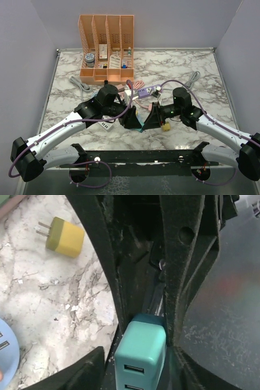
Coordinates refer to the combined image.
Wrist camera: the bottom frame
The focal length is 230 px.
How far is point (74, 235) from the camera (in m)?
0.323
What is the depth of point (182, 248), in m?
0.117
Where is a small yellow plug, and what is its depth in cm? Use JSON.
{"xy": [62, 236], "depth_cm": 31.3}
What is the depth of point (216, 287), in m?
0.522
